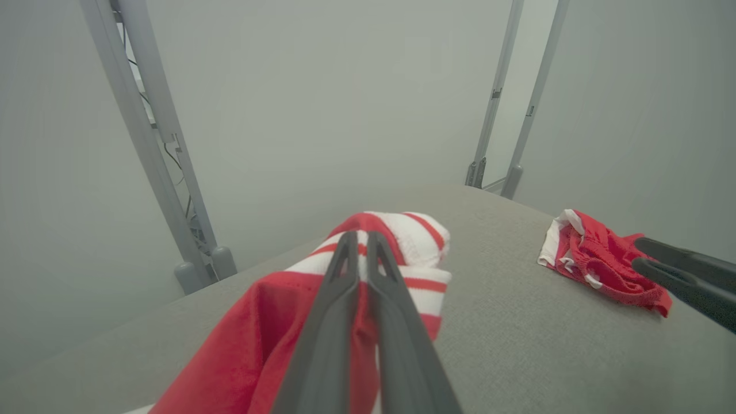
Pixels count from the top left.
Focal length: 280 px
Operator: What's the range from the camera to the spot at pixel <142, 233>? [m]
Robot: about 0.51m
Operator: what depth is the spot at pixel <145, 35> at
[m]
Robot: about 0.40m
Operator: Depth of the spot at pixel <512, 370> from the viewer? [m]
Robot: about 0.29m
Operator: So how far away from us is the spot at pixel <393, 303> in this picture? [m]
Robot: about 0.08m
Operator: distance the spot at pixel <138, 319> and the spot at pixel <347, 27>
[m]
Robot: about 0.63m
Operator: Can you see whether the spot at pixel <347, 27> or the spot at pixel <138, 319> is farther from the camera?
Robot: the spot at pixel <347, 27>
